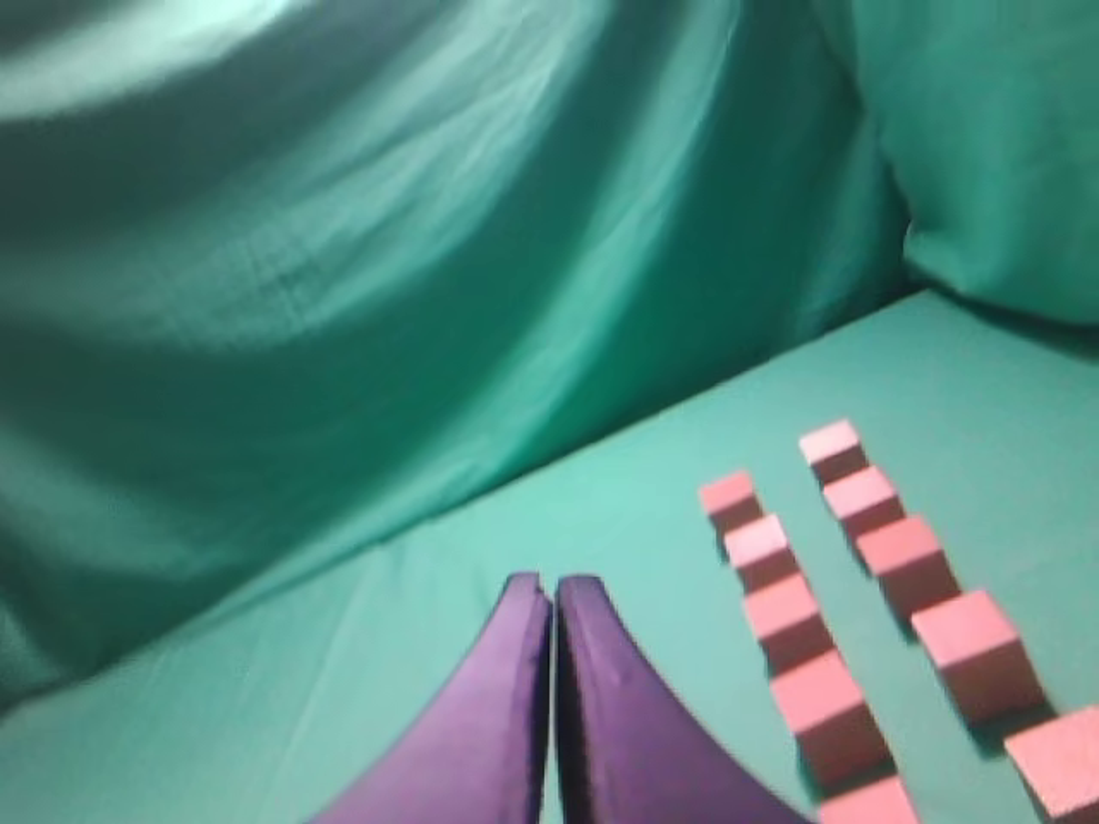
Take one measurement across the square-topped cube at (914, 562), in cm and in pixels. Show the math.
Real size ≈ 2.9 cm
Edge pixels: (878, 580), (941, 550)
Apparent size = sqrt((941 - 878)^2 + (580 - 550)^2) = 70 px
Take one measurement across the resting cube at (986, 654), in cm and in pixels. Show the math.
Real size ≈ 3.0 cm
Edge pixels: (941, 677), (1019, 638)
Apparent size = sqrt((1019 - 941)^2 + (677 - 638)^2) = 87 px
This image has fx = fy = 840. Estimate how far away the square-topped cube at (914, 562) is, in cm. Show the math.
Distance = focal length * real size / apparent size = 840 * 2.9 / 70 = 34.8 cm
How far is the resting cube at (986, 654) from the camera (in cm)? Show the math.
Distance = focal length * real size / apparent size = 840 * 3.0 / 87 = 29.0 cm
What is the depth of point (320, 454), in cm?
80.7
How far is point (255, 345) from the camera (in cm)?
77.3
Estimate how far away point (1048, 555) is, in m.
0.358
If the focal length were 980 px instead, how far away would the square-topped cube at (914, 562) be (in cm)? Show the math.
Distance = focal length * real size / apparent size = 980 * 2.9 / 70 = 40.6 cm
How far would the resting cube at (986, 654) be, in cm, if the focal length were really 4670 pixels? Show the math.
Distance = focal length * real size / apparent size = 4670 * 3.0 / 87 = 161.0 cm
